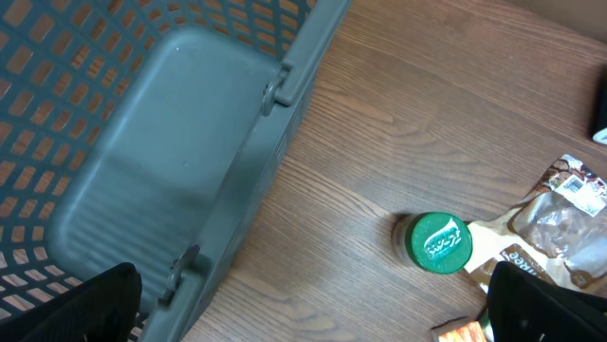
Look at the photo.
- the spot at 372,208 vs the spot at 16,106 closest: the spot at 16,106
- estimated depth of the spot at 105,30: 35.1 centimetres
- more distant: the spot at 133,283 or the spot at 160,91: the spot at 160,91
- measured depth of the spot at 22,258: 37.0 centimetres
